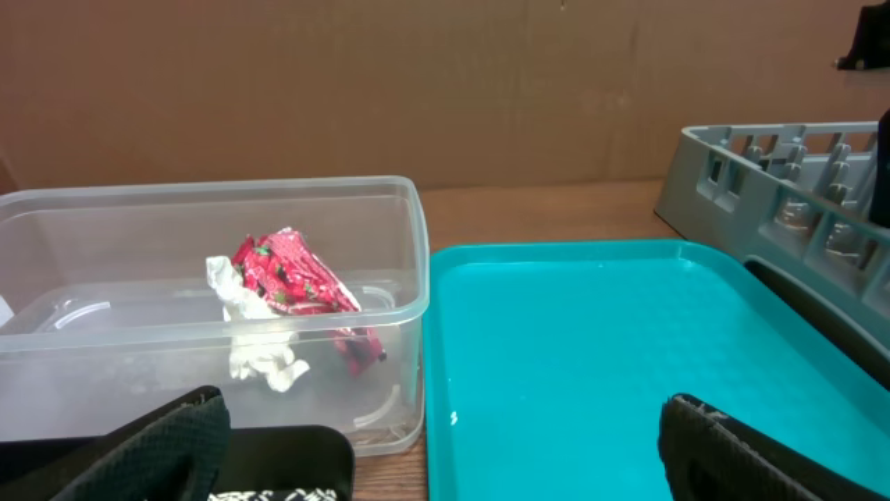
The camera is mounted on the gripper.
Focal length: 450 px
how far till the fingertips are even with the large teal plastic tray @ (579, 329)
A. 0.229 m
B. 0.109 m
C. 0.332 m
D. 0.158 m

A

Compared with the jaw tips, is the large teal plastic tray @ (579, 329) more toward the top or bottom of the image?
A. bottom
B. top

B

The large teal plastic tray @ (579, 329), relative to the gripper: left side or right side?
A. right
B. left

A

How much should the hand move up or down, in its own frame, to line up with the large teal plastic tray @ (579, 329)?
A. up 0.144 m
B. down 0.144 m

B

